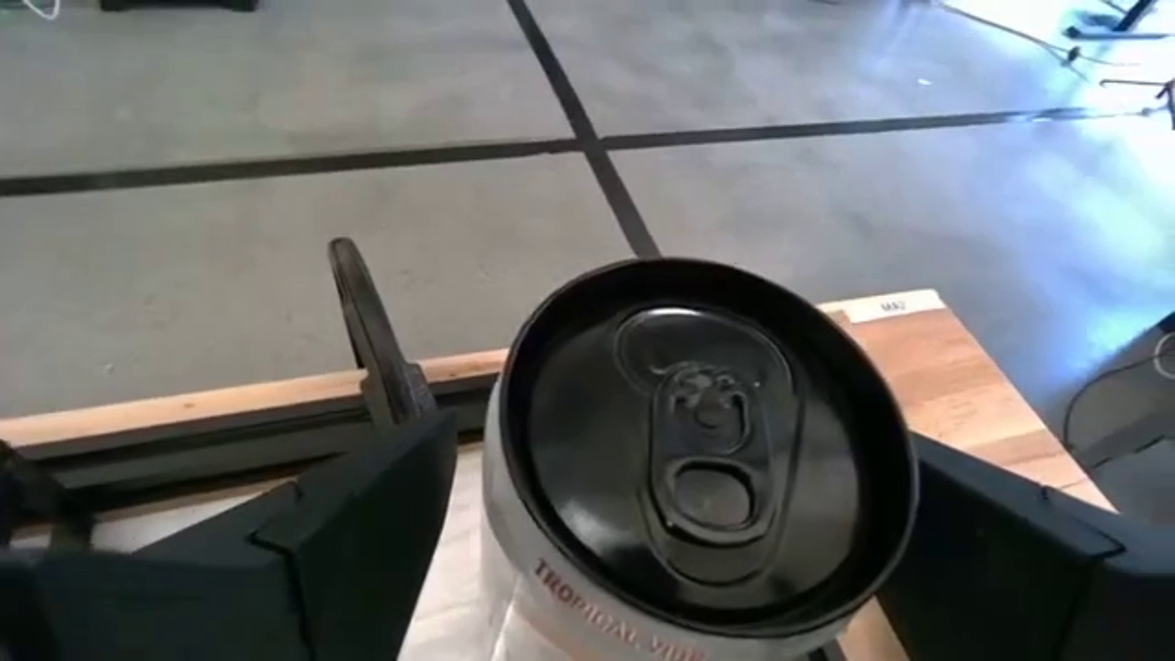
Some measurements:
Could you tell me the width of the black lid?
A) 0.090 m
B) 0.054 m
B

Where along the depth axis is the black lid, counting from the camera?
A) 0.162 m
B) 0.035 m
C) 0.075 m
C

